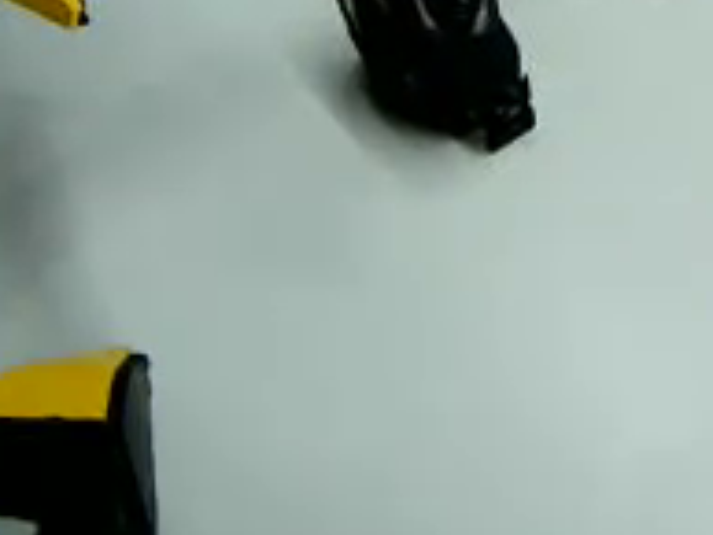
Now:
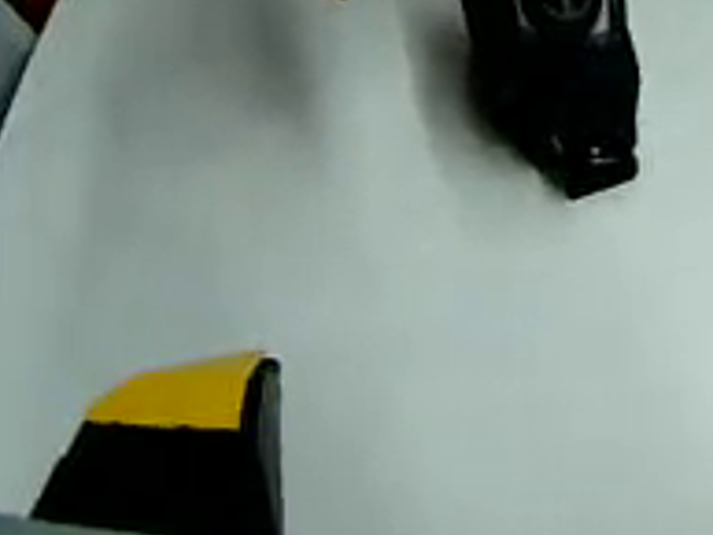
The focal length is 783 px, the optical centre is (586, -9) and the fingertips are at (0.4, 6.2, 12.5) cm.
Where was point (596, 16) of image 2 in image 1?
[479, 8]
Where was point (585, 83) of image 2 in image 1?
[475, 62]
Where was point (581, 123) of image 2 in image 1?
[483, 91]
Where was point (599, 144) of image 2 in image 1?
[503, 103]
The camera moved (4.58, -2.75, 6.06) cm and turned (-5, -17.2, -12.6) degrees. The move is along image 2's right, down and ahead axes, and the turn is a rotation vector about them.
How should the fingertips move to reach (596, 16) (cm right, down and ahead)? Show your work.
Same point in image 1: (479, 8)
Lens distortion: small
With the camera's turn undone = (479, 8) rotated by (5, 17.2, 12.6) degrees = (721, -58)
Disparity in x = 721 - 596 = 125 px
Pixels from centre = 721 - 586 = 135 px
Depth = (focal length · move right - pixels from centre · move ahead) / disparity = (783 · 4.58 - 135 · 6.06) / 125 = (3586.14 - 818.1) / 125 = 2768.04 / 125 = 22.1 cm
Right of the camera = (x - centre x) · depth / focal length = (596 - 586) · 22.1 / 783 = 0.3 cm
Down from the camera = (y - centre y) · depth / focal length = (16 - (-9)) · 22.1 / 783 = 0.7 cm
From the fingertips = (right, down, depth) - fingertips = (0.3, 0.7, 22.1) - (0.4, 6.2, 12.5) = (-0.1, -5.5, 9.6) cm
Between the fingers? no
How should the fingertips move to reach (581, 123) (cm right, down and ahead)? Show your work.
Same point in image 1: (483, 91)
Lens distortion: small
With the camera's turn undone = (483, 91) rotated by (5, 17.2, 12.6) degrees = (706, 24)
Disparity in x = 706 - 581 = 125 px
Pixels from centre = 706 - 586 = 120 px
Depth = (focal length · move right - pixels from centre · move ahead) / disparity = (783 · 4.58 - 120 · 6.06) / 125 = (3586.14 - 727.2) / 125 = 2858.94 / 125 = 22.9 cm
Right of the camera = (x - centre x) · depth / focal length = (581 - 586) · 22.9 / 783 = -0.1 cm
Down from the camera = (y - centre y) · depth / focal length = (123 - (-9)) · 22.9 / 783 = 3.9 cm
From the fingertips = (right, down, depth) - fingertips = (-0.1, 3.9, 22.9) - (0.4, 6.2, 12.5) = (-0.5, -2.3, 10.4) cm
Between the fingers? no
